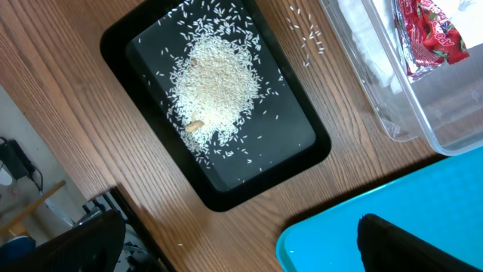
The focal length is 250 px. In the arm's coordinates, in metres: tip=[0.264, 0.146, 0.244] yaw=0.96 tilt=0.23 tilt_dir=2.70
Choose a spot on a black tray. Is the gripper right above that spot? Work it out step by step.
Black tray: pixel (293, 151)
Spot straight below the gripper: (249, 120)
Error right in the picture ≈ 0.064 m
Error up in the picture ≈ -0.043 m
Picture right, in the arm's axes = (cos(yaw), sin(yaw)) = (cos(0.96), sin(0.96)) = (0.574, 0.819)
Picture up, in the arm's axes = (-sin(yaw), cos(yaw)) = (-0.819, 0.574)
Move = error right * picture right + error up * picture up = 0.064 * (0.574, 0.819) + (-0.043) * (-0.819, 0.574) = (0.072, 0.028) m
Goal = tip + move = (0.264, 0.146) + (0.072, 0.028) = (0.336, 0.174) m
Length of the move = sqrt(0.072^2 + 0.028^2) = 0.077 m
Lined up (within 0.02 m)? 0.077 >= 0.02, so no
